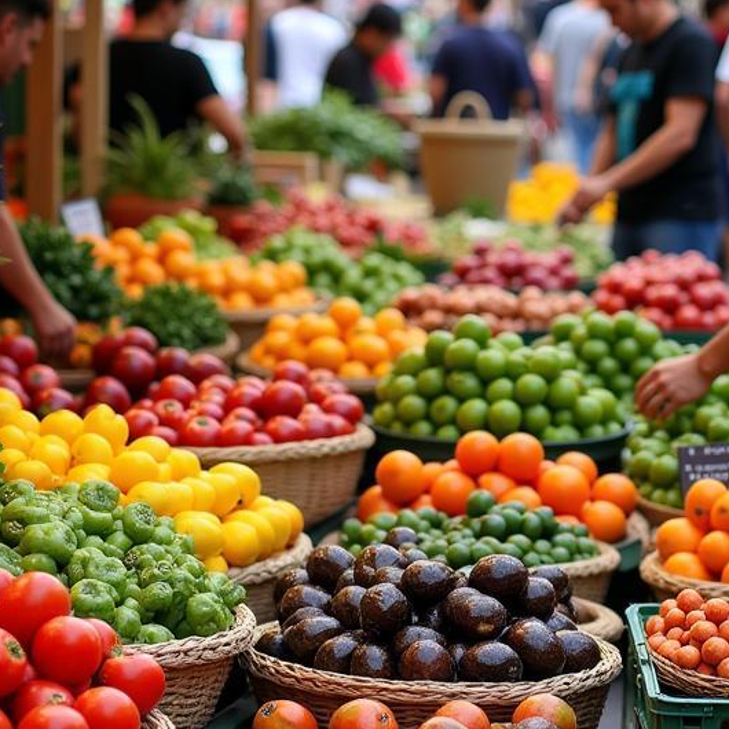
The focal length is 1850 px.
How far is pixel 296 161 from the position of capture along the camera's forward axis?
1186 centimetres

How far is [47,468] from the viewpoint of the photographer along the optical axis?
4.30 metres

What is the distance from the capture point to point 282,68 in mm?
18664

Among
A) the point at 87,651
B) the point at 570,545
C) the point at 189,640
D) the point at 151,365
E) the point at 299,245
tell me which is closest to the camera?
the point at 87,651

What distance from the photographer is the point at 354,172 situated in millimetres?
13229

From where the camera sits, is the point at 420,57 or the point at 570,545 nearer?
the point at 570,545

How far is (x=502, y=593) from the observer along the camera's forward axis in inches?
149

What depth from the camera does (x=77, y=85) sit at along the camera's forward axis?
10.8m

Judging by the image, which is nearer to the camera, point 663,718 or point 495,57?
point 663,718

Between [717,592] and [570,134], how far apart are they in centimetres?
1761

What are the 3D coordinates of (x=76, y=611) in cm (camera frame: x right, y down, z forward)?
(-53, 45, 341)

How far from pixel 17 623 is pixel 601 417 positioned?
9.68ft

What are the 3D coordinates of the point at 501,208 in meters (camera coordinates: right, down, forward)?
(0.88, -1.00, 11.92)

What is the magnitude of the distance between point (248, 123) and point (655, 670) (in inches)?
371

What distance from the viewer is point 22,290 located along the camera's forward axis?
5693 mm

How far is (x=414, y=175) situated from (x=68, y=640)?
18587 millimetres

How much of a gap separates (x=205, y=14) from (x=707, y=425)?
37.4 metres

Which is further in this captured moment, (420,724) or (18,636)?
(420,724)

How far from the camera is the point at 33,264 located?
6.45 metres

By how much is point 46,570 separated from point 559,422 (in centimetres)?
237

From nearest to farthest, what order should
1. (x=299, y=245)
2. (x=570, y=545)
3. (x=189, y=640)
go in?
(x=189, y=640), (x=570, y=545), (x=299, y=245)

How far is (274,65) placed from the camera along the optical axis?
19113mm

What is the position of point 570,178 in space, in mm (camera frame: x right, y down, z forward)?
(1542, -1394, 13952)
